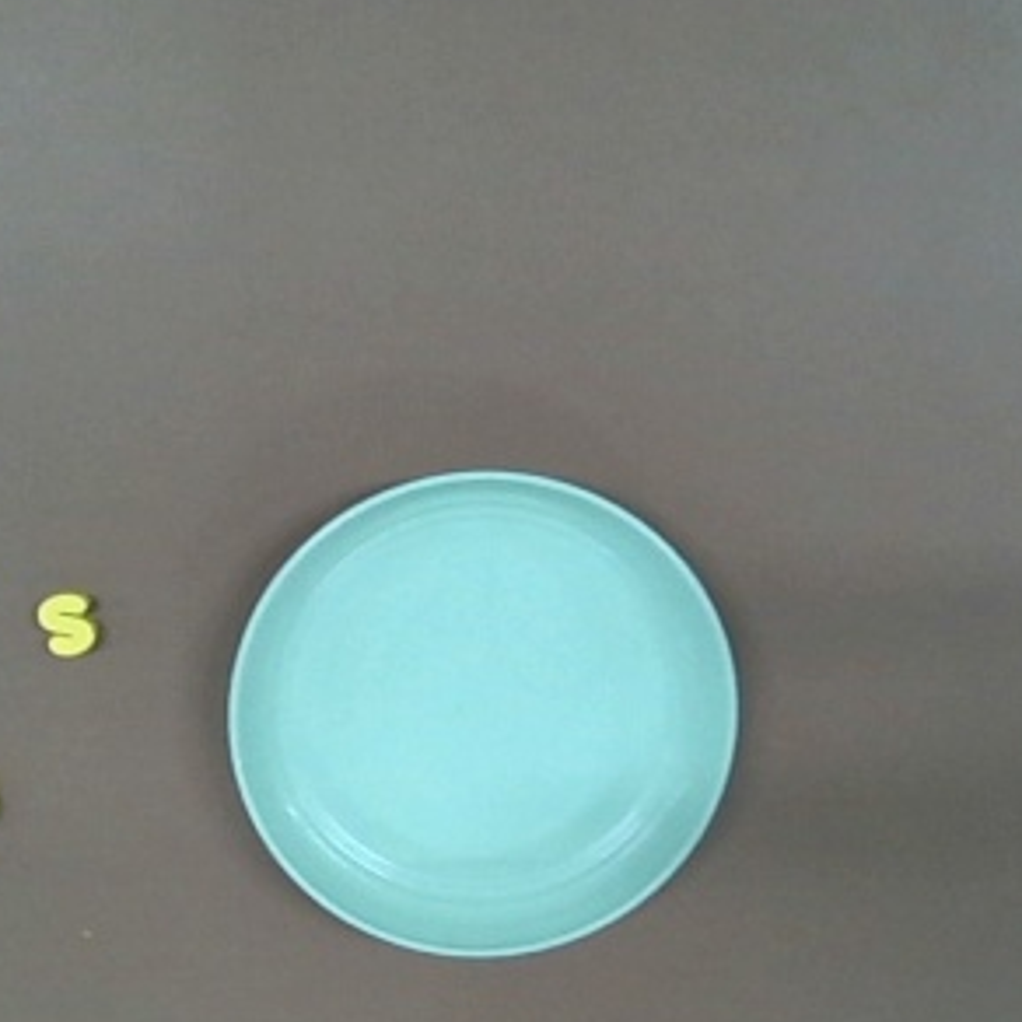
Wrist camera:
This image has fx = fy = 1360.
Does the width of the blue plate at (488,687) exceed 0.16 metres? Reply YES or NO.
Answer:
YES
